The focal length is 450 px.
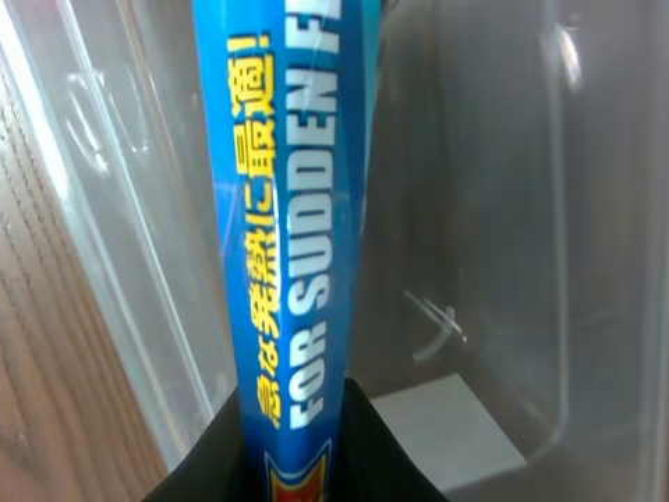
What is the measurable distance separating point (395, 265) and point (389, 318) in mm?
27

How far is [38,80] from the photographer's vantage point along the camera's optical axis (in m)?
0.159

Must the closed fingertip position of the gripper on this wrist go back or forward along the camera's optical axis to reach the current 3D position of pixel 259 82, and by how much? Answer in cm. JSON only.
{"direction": "back", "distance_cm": 4.5}

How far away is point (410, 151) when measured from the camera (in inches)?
7.86

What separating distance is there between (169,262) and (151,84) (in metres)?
0.073

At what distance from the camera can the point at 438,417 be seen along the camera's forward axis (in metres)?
0.248

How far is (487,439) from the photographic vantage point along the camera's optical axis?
0.855ft

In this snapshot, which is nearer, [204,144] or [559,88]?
[204,144]

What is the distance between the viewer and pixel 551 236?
0.230 meters

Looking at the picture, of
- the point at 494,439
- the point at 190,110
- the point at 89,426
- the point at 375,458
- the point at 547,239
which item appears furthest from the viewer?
the point at 494,439

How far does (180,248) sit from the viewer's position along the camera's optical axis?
0.190 m

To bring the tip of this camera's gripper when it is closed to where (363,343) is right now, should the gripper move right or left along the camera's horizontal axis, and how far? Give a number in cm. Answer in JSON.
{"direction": "right", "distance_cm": 2.2}

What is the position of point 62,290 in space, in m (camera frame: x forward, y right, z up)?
(0.184, -0.117, -0.017)

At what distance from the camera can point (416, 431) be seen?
24.7 centimetres

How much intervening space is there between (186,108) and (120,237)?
0.060 metres

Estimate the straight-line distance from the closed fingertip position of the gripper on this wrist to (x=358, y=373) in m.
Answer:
0.137

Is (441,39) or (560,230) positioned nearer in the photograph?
(441,39)

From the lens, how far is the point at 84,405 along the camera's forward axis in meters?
0.201

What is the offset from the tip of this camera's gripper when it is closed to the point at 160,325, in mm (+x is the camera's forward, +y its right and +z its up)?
(104, -70, 1)

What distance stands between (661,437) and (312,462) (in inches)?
12.45

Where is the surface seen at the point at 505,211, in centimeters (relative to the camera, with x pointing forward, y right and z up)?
(22.0, 8.0, 1.9)

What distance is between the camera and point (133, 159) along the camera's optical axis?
175 millimetres

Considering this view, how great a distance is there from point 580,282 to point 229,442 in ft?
0.745

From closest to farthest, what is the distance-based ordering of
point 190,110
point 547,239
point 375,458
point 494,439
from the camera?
point 375,458
point 190,110
point 547,239
point 494,439

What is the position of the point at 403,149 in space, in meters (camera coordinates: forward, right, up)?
(0.199, 0.029, 0.044)

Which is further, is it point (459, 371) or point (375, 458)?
point (459, 371)

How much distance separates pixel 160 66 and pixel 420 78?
105mm
